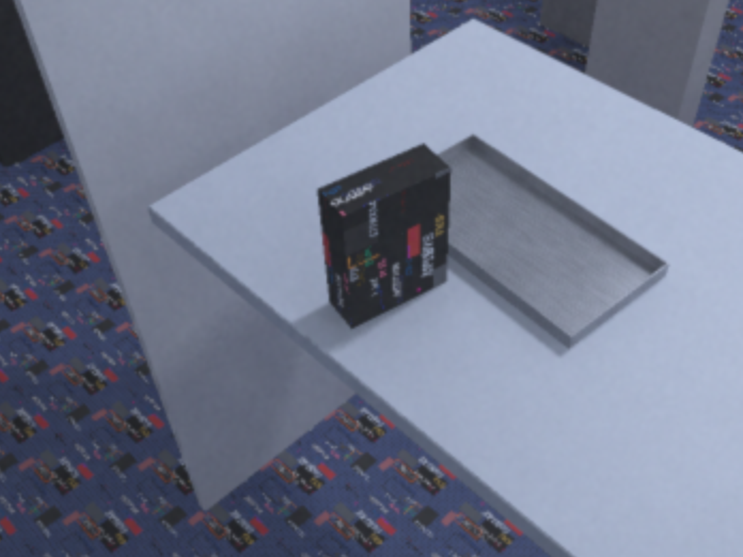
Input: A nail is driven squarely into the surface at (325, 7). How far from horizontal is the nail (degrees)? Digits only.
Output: 0
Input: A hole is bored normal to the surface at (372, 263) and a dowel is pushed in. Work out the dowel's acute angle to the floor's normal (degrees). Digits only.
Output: 90
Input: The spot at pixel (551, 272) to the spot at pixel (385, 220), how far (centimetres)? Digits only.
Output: 24
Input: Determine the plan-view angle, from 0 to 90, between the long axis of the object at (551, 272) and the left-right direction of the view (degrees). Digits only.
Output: 50
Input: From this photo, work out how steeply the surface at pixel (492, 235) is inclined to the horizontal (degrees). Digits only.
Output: 0
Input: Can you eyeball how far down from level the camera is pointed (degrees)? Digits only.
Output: 46
